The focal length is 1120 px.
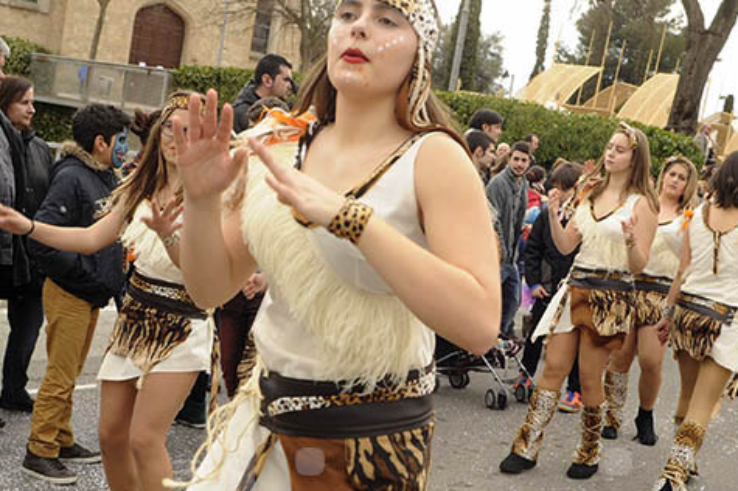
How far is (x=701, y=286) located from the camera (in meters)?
6.60

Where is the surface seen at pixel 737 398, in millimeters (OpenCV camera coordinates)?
(3439, 1428, 10209)

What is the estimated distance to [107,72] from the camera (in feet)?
86.5

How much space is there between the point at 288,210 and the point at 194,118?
275mm

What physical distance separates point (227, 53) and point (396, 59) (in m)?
41.7

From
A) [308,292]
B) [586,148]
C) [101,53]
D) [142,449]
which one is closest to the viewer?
[308,292]

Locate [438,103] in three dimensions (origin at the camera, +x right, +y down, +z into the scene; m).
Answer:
(0.17, -0.34, 2.66)

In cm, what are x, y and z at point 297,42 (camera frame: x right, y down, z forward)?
(-286, -820, 4595)

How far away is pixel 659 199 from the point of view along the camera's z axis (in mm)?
7188

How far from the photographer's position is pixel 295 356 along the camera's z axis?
2.44 metres

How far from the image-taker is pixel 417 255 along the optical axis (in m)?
2.15

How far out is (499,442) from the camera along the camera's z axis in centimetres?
743

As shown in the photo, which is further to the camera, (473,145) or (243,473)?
(473,145)

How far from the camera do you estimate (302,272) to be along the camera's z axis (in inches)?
94.0

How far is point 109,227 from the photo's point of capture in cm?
446

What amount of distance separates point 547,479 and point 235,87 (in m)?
16.2

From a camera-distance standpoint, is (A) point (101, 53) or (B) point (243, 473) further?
(A) point (101, 53)

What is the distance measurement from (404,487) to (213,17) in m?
41.3

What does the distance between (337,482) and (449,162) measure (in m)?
0.72

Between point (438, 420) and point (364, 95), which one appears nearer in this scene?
point (364, 95)

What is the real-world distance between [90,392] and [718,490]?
4083 mm

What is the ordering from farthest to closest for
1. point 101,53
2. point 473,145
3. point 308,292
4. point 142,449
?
point 101,53 → point 473,145 → point 142,449 → point 308,292

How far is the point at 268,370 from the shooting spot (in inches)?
99.2
